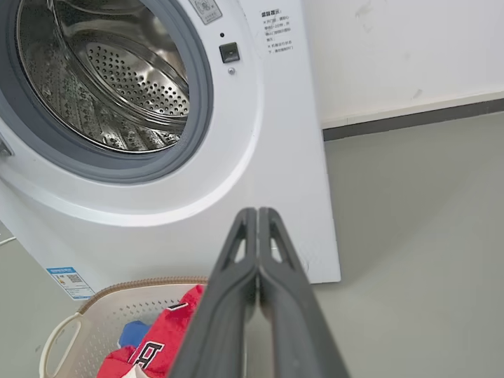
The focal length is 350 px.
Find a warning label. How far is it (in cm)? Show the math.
Location: (277, 25)
Edges: (274, 9), (281, 51)
Span in the image = sqrt((281 - 274)^2 + (51 - 9)^2) = 43 px
Actual span: about 4.6 cm
Depth = focal length * actual span / span in the image = 350 * 4.6 / 43 = 37.4 cm
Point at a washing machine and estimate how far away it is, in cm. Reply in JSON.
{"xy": [56, 41], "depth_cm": 79.2}
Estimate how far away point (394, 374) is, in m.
0.55
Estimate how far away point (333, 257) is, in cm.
63.1
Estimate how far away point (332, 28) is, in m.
0.94
